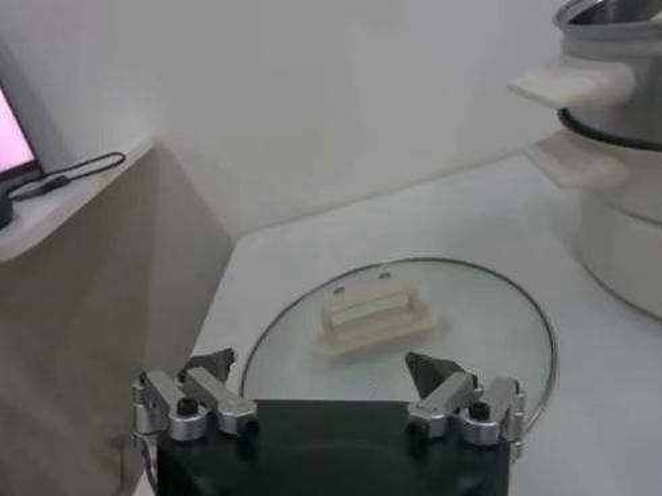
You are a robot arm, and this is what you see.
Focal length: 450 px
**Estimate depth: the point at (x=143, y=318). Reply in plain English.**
Somewhere near 0.828 m.

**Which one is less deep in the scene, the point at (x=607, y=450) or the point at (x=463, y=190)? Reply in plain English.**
The point at (x=607, y=450).

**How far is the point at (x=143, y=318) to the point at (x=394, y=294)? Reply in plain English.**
About 0.615 m apart.

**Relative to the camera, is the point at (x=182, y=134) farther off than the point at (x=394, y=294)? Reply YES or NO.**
YES

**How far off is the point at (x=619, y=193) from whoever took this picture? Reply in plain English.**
That's 0.320 m.

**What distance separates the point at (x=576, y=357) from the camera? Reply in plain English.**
Approximately 0.346 m.

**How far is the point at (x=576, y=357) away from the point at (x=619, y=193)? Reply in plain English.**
I'd say 0.125 m.

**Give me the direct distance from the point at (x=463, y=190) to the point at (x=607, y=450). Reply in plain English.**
Estimated: 0.399 m.

